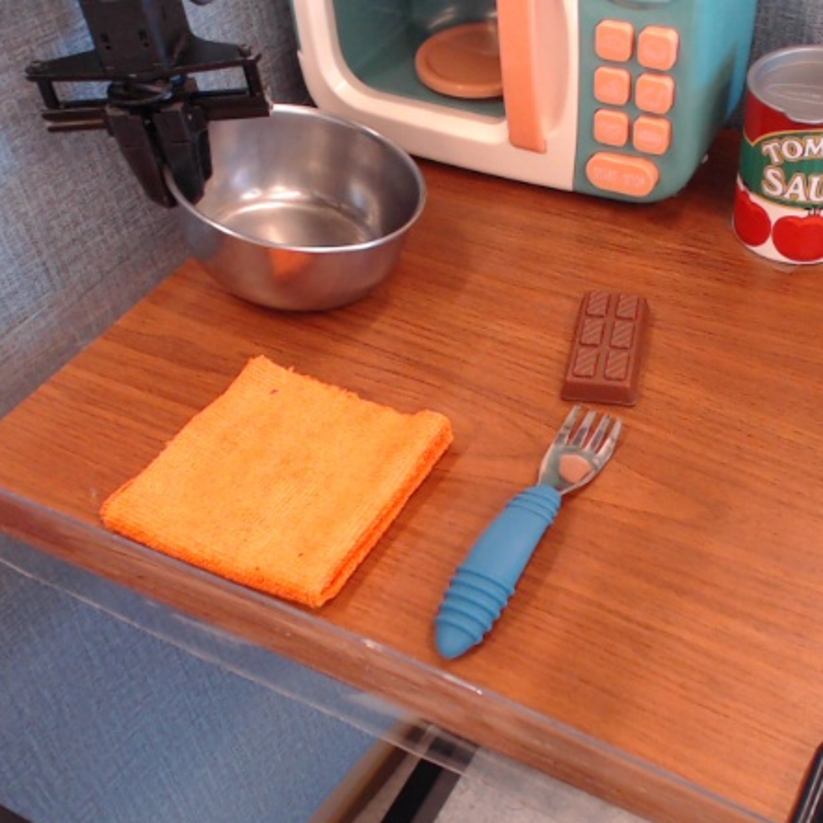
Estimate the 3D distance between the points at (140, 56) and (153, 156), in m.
0.05
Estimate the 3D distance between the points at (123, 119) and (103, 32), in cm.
3.8
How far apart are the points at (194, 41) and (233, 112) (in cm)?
3.6
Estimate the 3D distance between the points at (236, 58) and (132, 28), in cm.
4.2
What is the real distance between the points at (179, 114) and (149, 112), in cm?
1.9
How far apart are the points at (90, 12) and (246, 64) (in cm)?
6.4
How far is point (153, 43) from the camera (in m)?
0.47
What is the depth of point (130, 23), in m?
0.47
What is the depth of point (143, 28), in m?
0.47
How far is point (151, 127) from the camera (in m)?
0.51
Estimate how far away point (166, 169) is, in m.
0.53
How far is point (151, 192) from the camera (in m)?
0.52
